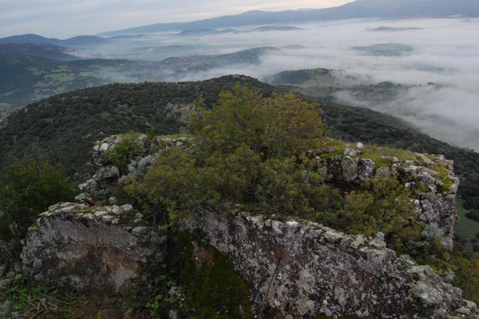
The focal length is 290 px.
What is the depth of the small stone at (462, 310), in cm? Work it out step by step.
Opposite edges: (456, 309), (470, 313)
Real size ≈ 29.6 cm
Size in pixels = √((470 - 456)² + (313 - 309)²) = 15 px
Distance from the camera = focal length × real size / size in pixels = 290 × 29.6 / 15 = 572.3 cm
